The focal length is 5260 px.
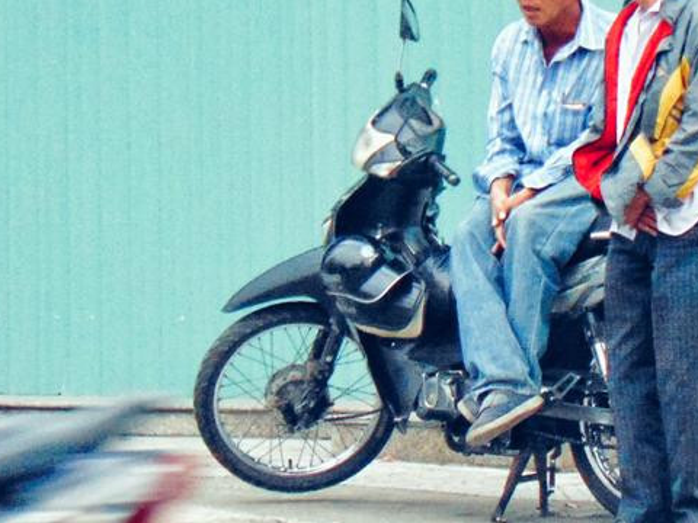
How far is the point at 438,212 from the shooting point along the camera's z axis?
58.6 feet

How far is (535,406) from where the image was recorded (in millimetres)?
16252

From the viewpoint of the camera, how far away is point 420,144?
56.0 feet

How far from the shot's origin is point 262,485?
1777 centimetres

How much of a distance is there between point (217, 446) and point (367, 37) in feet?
8.01

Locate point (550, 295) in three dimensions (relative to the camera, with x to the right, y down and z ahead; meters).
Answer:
(0.64, 0.11, 16.60)

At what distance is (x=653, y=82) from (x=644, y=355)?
911mm

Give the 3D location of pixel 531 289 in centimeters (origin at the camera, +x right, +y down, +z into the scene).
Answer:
(57, 9, 1653)

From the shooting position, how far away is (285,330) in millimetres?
18200

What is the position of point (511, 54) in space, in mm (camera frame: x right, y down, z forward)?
(531, -679, 17204)

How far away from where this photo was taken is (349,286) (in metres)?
17.1

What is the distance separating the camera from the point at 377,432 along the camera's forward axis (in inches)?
694

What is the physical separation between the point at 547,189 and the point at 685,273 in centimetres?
110

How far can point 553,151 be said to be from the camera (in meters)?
17.0

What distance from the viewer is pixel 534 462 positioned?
1843cm
